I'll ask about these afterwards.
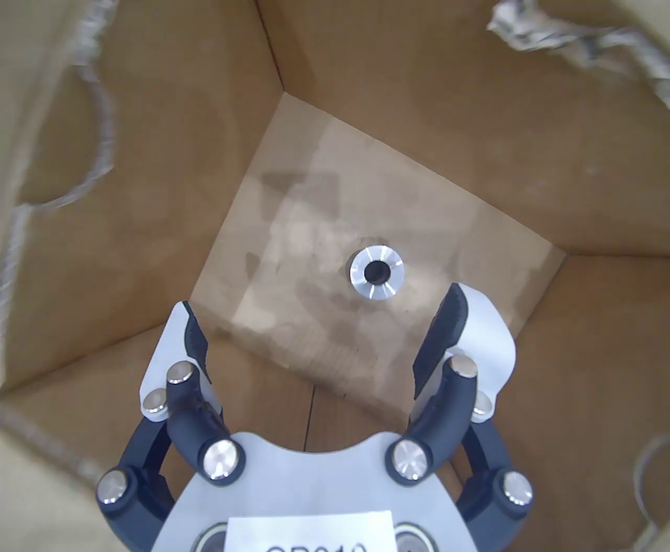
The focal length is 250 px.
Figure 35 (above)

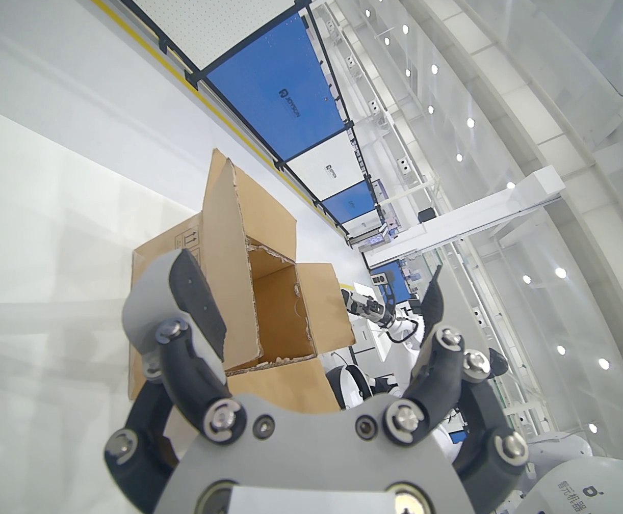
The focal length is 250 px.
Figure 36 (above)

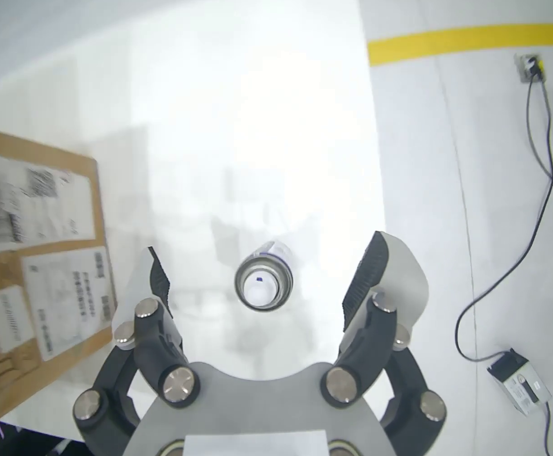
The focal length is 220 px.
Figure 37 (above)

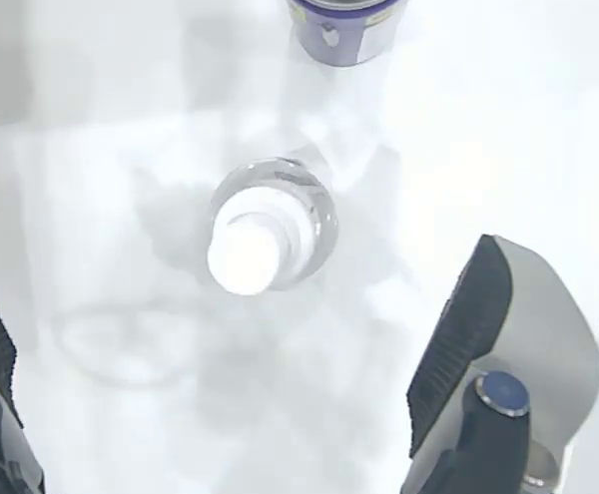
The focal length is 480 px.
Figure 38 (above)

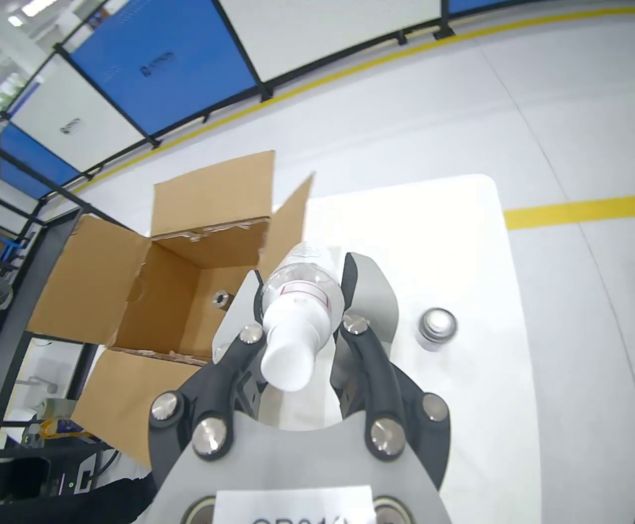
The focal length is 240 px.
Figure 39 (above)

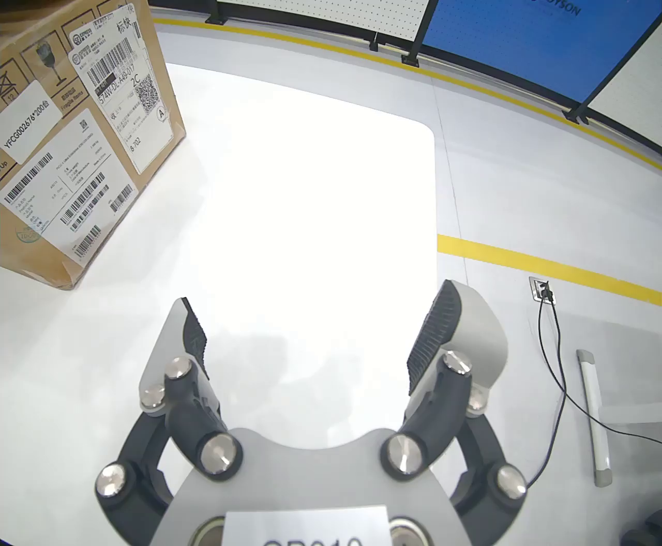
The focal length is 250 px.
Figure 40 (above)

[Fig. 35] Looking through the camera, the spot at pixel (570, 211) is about 169 millimeters away.
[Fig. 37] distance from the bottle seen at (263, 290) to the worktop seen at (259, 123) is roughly 183 millimeters
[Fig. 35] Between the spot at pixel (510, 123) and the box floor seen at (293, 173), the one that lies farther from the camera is the box floor seen at (293, 173).
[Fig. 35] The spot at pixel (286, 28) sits 145 millimeters from the camera.
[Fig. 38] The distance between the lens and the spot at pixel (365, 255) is 234 millimeters.
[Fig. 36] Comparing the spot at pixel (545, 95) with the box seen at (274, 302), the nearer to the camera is the box seen at (274, 302).
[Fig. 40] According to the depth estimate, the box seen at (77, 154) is 189 millimeters from the camera.
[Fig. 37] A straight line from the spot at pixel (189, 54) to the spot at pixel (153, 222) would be 203 millimeters long.
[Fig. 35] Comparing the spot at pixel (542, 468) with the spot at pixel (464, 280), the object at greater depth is the spot at pixel (464, 280).
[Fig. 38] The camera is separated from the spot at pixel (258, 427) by 261 millimeters.
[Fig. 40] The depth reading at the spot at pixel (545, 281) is 1038 millimeters.
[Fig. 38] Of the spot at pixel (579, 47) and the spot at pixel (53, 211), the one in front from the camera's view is the spot at pixel (579, 47).
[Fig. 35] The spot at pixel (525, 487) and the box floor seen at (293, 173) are 236 millimeters apart.
